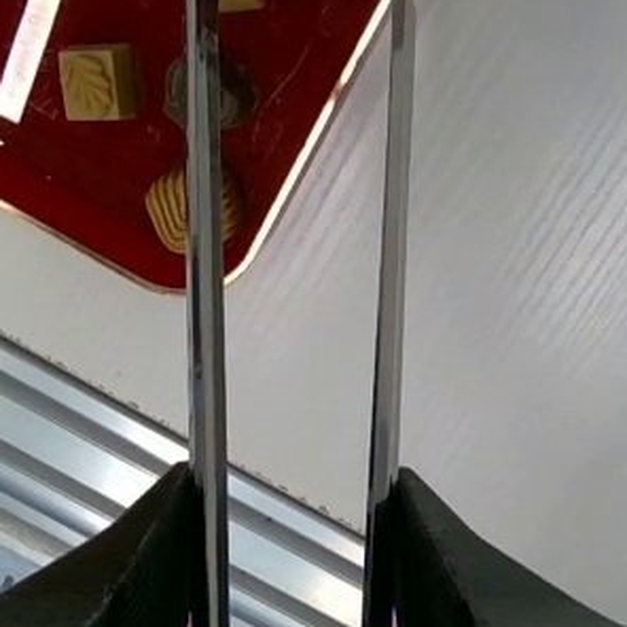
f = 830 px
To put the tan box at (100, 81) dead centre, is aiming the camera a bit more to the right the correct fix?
no
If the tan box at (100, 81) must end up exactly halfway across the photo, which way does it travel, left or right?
right
